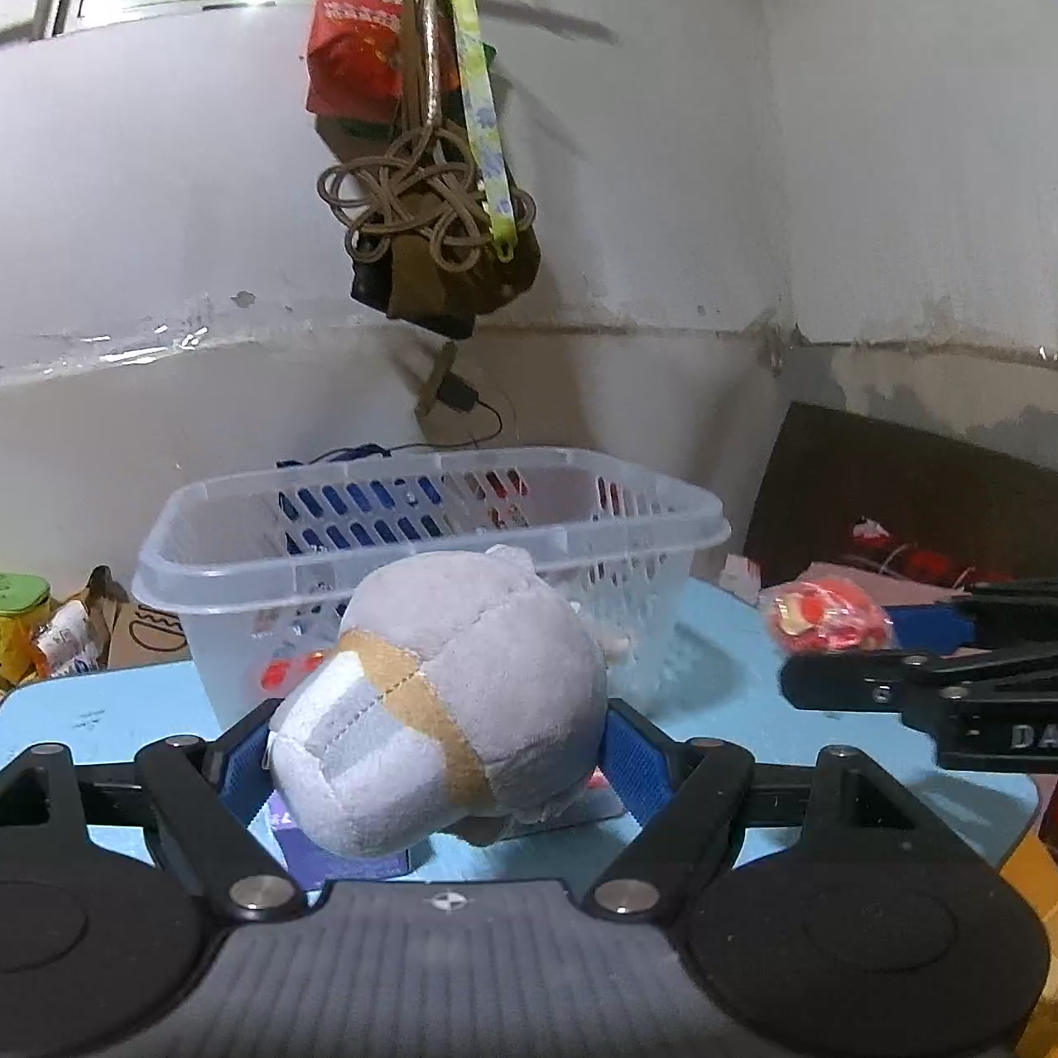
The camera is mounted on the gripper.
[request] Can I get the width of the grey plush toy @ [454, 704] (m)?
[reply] I'd say 0.073 metres.
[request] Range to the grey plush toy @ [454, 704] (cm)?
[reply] It's 11.7 centimetres away.
